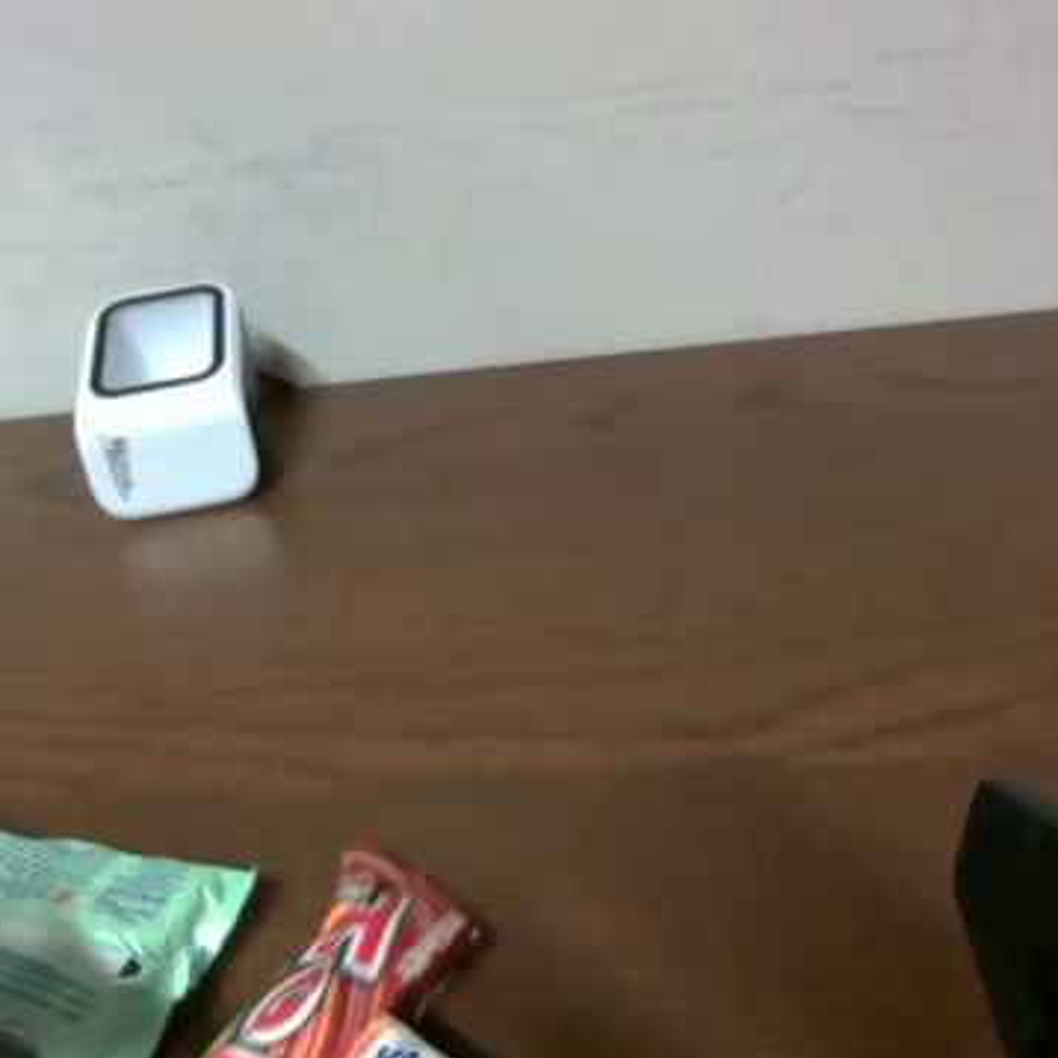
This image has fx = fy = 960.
To pick up the white box-shaped barcode scanner, how wide is it across? (Unit: centimetres) A rough figure will do.
9 cm
What's the distance from my viewpoint to the white box-shaped barcode scanner? (Unit: centimetres) A rough figure will do.
47 cm
